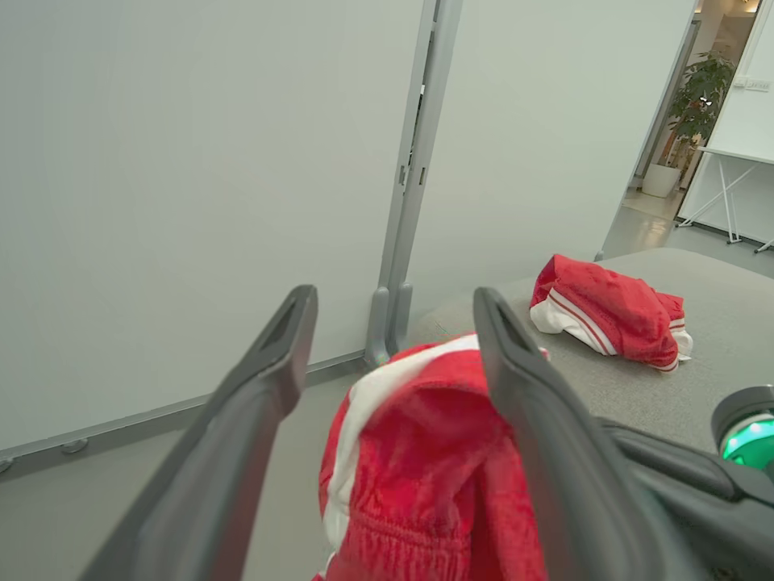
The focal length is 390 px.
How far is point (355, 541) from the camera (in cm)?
11.6
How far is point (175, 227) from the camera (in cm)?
55.4
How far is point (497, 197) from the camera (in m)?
0.967
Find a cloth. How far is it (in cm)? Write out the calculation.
Location: (592, 303)
Edges: (601, 352), (628, 277)
Span in the image = sqrt((628 - 601)**2 + (352 - 277)**2) = 80 px
Actual span ~ 9.6 cm
Distance = focal length * actual span / span in the image = 390 * 9.6 / 80 = 46.8 cm
